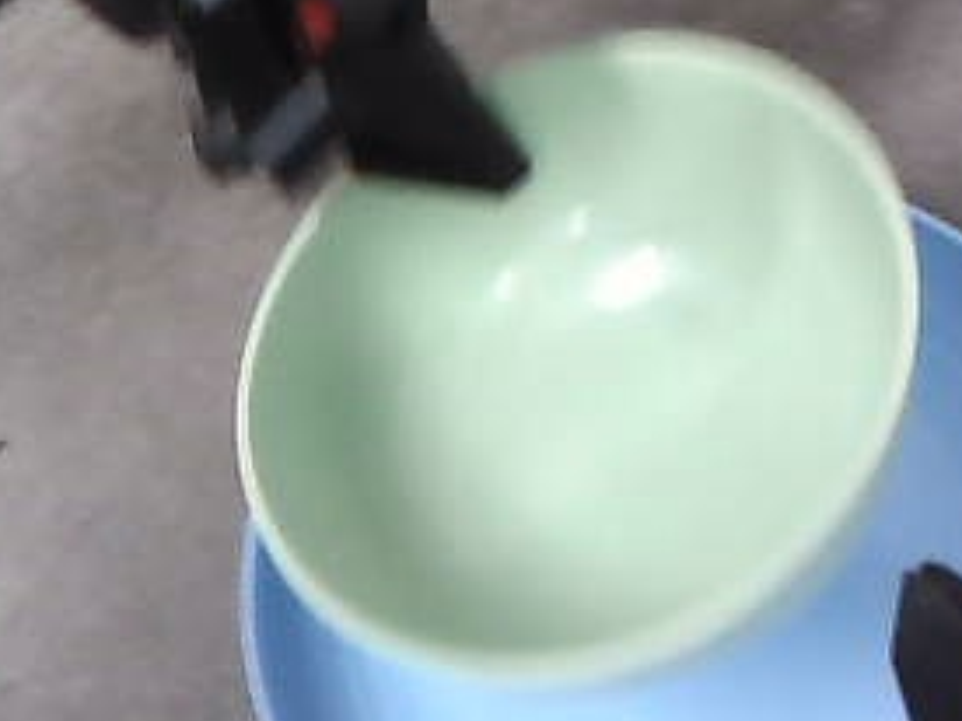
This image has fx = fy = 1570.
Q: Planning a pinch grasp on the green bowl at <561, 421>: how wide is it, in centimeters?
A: about 13.9 centimeters
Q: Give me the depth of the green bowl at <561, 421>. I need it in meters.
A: about 0.342 meters
